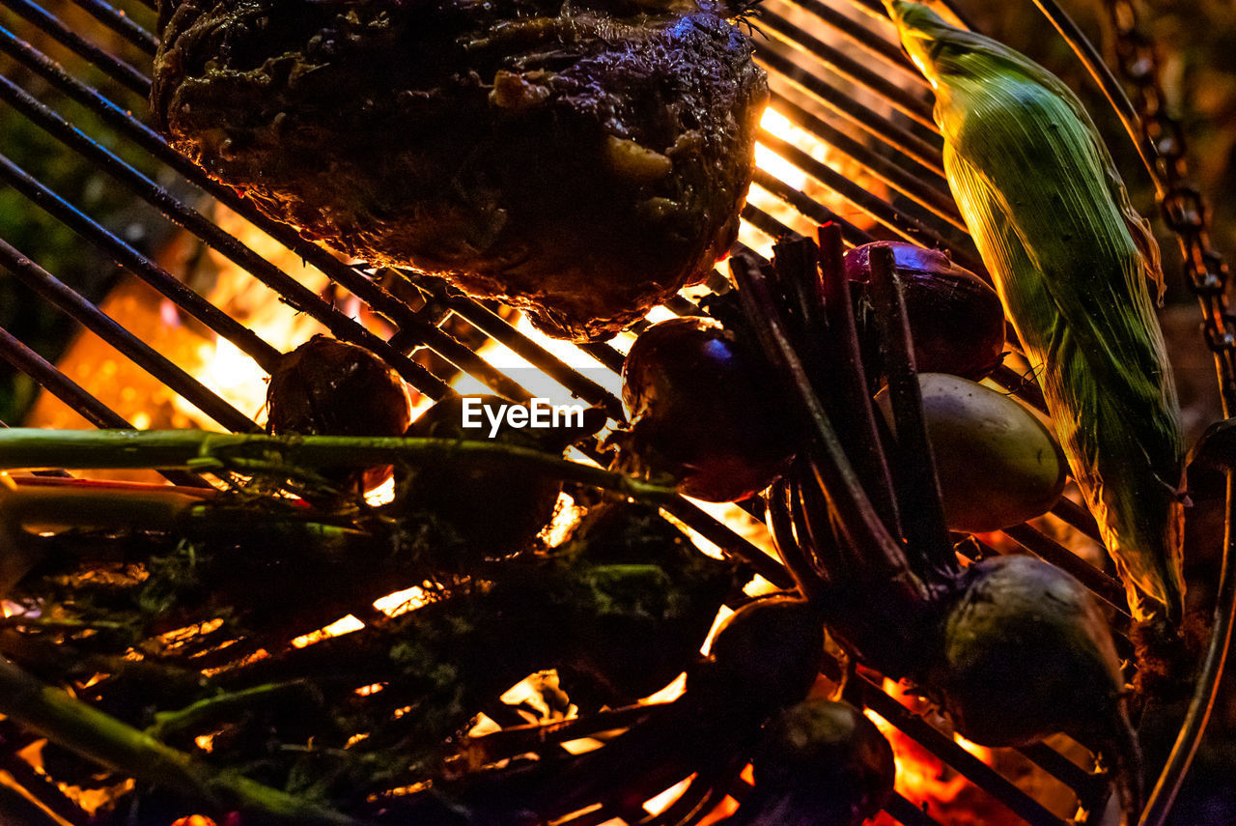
(1) More than 20 cm wide: is that true of the dark red beet at (705, 411)?
Solution: No.
(2) More than 10 cm wide: is that true of the charred vegetable at (1035, 663)?
Solution: No.
(3) Actual length of the beet stem at (826, 436), please. Tell me briefly.
Solution: close to 13.5 cm
